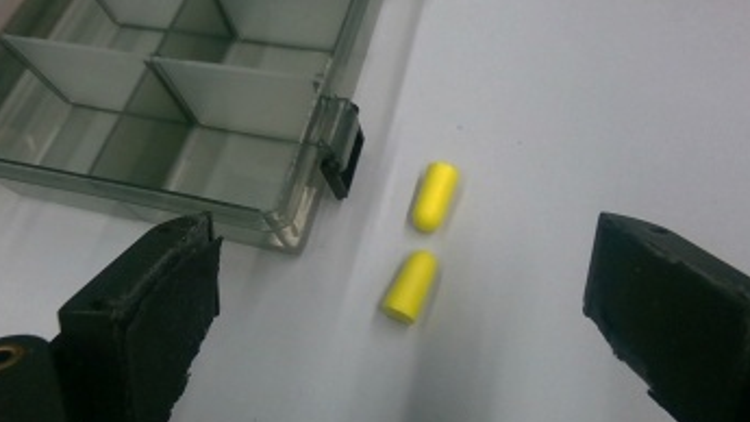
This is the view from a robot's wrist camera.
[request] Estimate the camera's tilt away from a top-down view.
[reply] 23 degrees
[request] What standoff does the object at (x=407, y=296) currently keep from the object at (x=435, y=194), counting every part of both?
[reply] 1 cm
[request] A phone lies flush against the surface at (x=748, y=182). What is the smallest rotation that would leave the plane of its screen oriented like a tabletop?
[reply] 0 degrees
